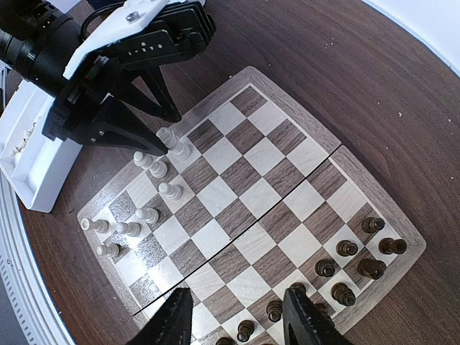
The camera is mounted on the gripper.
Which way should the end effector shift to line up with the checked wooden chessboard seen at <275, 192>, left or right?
Right.
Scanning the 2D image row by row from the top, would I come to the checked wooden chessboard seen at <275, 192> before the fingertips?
Yes.
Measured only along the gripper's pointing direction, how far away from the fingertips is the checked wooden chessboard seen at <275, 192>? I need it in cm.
13.8 cm.
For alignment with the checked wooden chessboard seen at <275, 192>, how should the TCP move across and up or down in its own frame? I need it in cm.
Right 3.8 cm, down 2.3 cm.
